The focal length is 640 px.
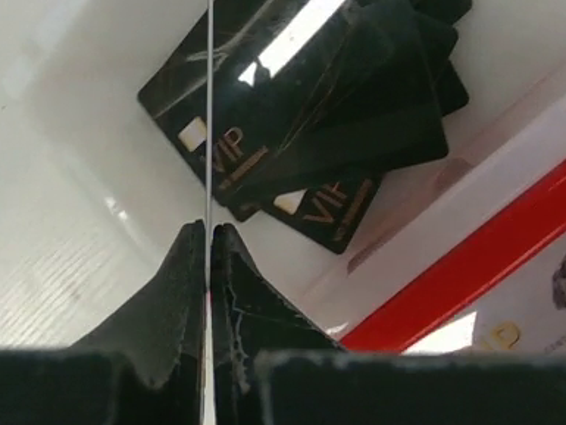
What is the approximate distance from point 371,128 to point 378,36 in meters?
0.03

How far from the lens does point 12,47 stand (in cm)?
27.0

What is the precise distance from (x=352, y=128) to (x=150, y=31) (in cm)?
7.8

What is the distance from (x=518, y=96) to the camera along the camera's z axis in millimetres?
203

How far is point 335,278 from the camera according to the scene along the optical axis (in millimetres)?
225

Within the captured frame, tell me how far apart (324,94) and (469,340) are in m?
0.09

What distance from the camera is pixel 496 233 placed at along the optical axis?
0.468 ft

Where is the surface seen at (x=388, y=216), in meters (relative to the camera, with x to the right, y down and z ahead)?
(0.035, 0.001, 0.218)

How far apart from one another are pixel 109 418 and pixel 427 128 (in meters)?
0.18

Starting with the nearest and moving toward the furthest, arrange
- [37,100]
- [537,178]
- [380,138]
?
[537,178]
[37,100]
[380,138]

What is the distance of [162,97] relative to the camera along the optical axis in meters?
0.23

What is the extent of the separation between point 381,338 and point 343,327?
0.46 inches

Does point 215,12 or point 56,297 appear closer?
point 215,12

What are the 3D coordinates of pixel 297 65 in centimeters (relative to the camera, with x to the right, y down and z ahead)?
(0.5, -5.0, 21.3)

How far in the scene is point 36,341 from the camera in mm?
306

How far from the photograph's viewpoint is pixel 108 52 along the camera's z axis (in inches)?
8.01

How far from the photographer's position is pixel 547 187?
0.14m

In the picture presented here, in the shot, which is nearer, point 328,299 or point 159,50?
point 328,299

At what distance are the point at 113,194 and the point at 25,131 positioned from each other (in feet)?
0.29

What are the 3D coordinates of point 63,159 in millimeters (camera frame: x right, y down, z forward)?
(-79, -19, 221)

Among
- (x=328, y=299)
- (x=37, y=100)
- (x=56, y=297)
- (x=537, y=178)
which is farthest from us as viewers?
(x=56, y=297)

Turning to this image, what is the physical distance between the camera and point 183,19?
0.22 metres
